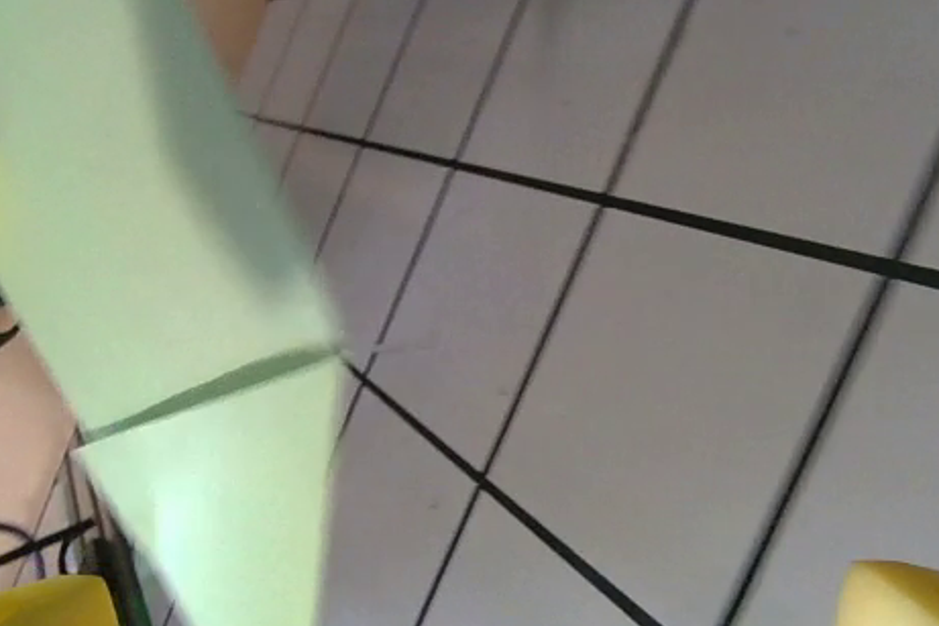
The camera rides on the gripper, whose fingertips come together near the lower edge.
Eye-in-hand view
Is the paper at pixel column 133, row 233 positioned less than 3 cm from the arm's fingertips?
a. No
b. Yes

a. No

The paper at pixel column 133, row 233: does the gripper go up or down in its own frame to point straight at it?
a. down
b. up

b. up

